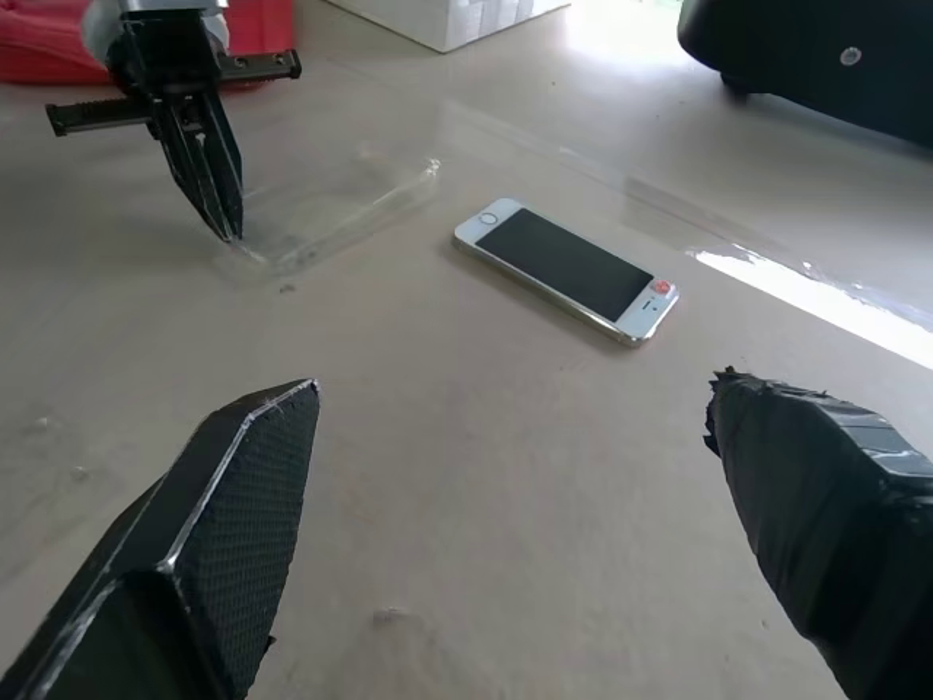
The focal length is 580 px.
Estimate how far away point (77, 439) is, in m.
0.217
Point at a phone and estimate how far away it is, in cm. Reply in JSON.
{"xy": [569, 269], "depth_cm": 30.1}
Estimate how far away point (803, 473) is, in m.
0.074
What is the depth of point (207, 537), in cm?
6.3
